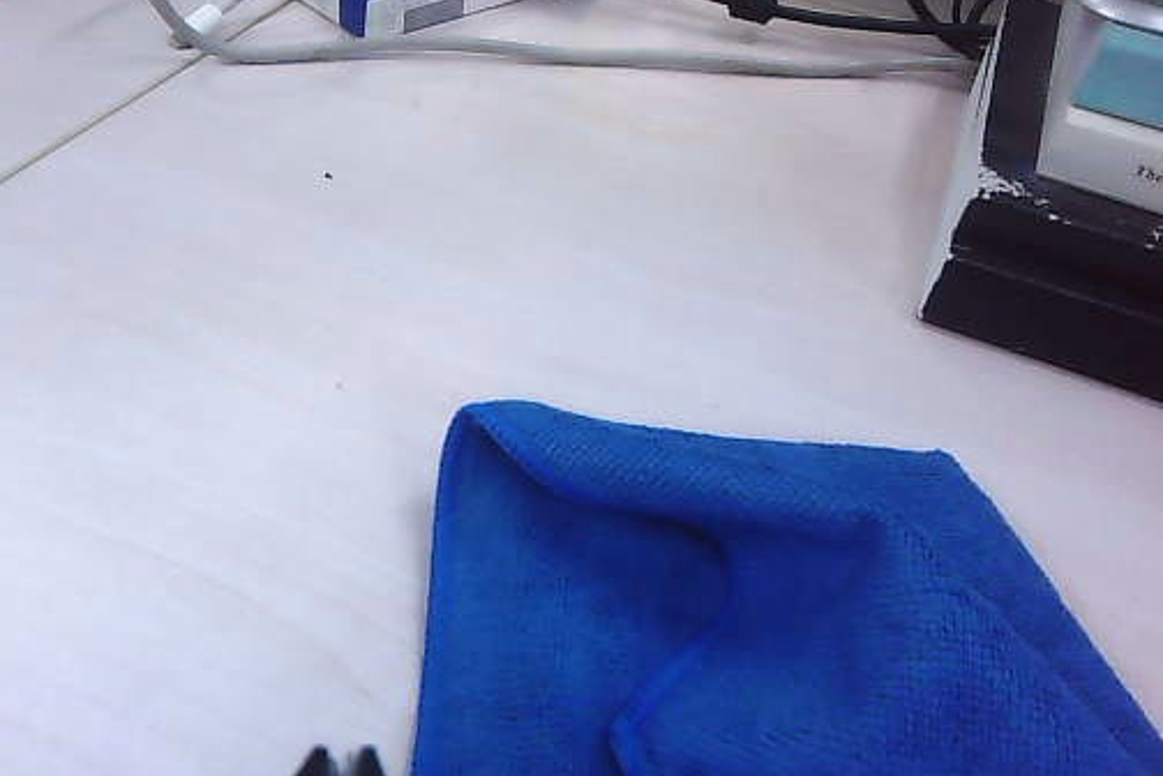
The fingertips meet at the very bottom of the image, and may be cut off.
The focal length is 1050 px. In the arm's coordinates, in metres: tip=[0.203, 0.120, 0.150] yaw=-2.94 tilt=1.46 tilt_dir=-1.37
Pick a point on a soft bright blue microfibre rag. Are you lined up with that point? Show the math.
Soft bright blue microfibre rag: at (771, 680)
Spot straight below the gripper: below the image
Gap right in the image ~ 0.088 m
Gap up in the image ~ 0.088 m
Image right, in the arm's axes = (cos(yaw), sin(yaw)) = (cos(-2.94), sin(-2.94)) = (-0.980, -0.200)
Image up, in the arm's axes = (-sin(yaw), cos(yaw)) = (0.200, -0.980)
Move = gap right * image right + gap up * image up = 0.088 * (-0.980, -0.200) + 0.088 * (0.200, -0.980) = (-0.069, -0.104) m
New position = tip + move = (0.203, 0.120) + (-0.069, -0.104) = (0.134, 0.016) m
Distance to move = sqrt((-0.069)**2 + (-0.104)**2) = 0.125 m
Lined up (within 0.02 m)? 0.125 >= 0.02, so no
